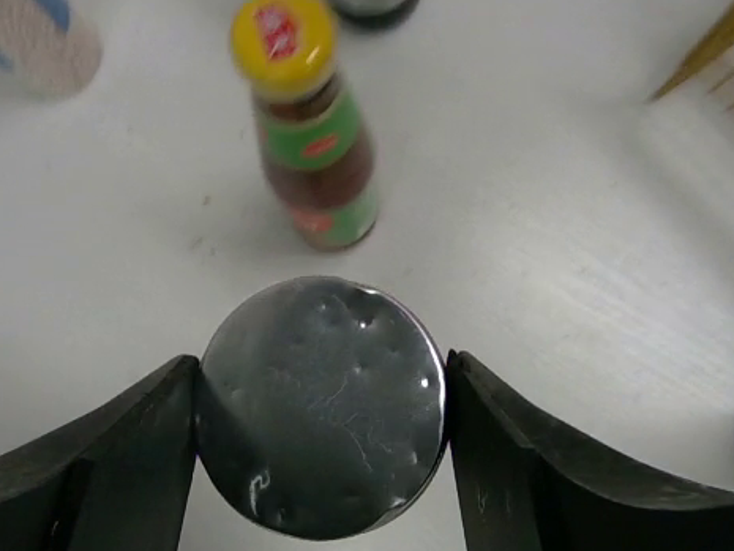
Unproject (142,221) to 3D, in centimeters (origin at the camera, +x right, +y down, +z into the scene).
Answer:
(-13.7, -3.3, 37.7)

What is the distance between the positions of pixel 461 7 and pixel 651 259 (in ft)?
0.638

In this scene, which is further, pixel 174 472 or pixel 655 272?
pixel 655 272

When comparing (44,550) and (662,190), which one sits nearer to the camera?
(44,550)

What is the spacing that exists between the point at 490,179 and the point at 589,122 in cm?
7.1

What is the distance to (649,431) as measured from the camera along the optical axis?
0.347 metres

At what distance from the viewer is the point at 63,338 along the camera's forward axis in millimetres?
365

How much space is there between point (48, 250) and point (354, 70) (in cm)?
21.9

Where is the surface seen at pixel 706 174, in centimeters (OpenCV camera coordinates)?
(20.1, -6.0, 37.4)

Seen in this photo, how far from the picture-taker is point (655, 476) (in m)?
0.078

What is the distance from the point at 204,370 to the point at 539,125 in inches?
12.05

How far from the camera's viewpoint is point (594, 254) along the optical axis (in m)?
0.366

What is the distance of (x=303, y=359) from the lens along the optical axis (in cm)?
12.9

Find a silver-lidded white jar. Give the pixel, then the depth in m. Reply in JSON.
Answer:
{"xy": [321, 404], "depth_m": 0.125}

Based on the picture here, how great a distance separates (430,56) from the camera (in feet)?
1.287

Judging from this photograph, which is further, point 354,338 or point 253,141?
point 253,141

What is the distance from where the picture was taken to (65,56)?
36.6 centimetres

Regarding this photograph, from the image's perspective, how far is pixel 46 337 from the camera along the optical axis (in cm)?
36.5
